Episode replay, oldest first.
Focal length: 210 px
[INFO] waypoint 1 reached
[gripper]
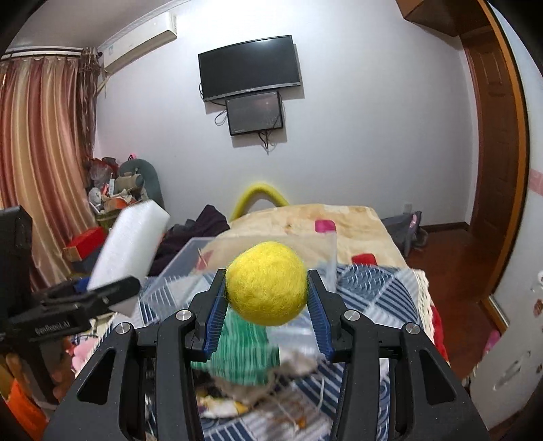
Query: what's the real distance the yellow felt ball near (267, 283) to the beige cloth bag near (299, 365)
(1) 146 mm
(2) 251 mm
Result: 1
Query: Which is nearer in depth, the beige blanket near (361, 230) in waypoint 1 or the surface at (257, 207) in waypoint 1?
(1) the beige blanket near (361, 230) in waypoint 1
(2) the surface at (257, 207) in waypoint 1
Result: 1
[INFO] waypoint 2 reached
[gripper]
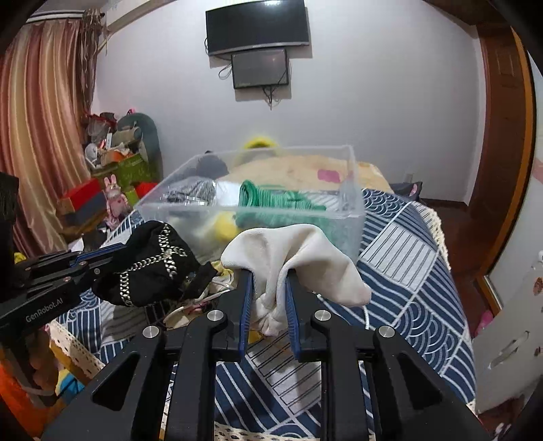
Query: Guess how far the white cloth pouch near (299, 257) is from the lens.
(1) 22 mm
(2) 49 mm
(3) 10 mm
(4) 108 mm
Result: 4
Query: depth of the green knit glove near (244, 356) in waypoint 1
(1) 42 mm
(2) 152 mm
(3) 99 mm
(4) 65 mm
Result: 2
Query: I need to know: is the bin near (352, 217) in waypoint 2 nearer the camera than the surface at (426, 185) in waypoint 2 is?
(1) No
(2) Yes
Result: 2
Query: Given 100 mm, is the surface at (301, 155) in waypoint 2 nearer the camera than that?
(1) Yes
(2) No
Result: 2
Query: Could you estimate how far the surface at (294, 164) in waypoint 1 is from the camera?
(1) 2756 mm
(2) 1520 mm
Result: 2
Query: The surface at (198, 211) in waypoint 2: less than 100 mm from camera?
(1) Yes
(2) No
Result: 2
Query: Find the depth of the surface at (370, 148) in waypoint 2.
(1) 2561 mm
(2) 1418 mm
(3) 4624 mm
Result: 2
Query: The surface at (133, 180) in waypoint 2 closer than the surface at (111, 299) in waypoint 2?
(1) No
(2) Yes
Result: 1
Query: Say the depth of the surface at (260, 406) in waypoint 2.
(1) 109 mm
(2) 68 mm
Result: 1
